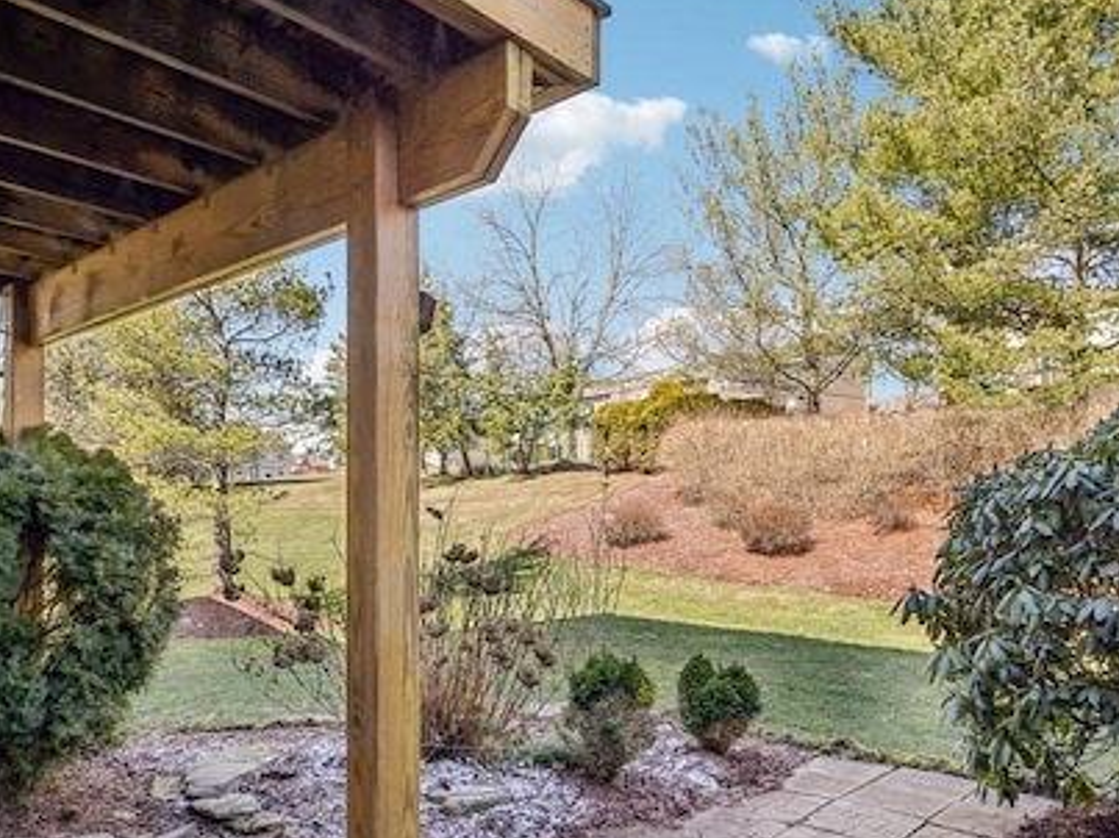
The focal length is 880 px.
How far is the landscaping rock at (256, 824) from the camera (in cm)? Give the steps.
Endpoints: (227, 829), (284, 818)
Real size: about 21.2 cm
Size in pixels = sqrt((284 - 227)^2 + (829 - 818)^2) = 58 px
Distance = focal length * real size / size in pixels = 880 * 21.2 / 58 = 321.7 cm
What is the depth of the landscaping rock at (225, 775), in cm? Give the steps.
Endpoints: (183, 777), (267, 760)
Real size: about 35.9 cm
Size in pixels = sqrt((267 - 183)^2 + (777 - 760)^2) = 86 px
Distance = focal length * real size / size in pixels = 880 * 35.9 / 86 = 367.3 cm
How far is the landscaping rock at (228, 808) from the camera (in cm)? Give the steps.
Endpoints: (194, 813), (259, 801)
Real size: about 25.3 cm
Size in pixels = sqrt((259 - 194)^2 + (813 - 801)^2) = 66 px
Distance = focal length * real size / size in pixels = 880 * 25.3 / 66 = 337.3 cm
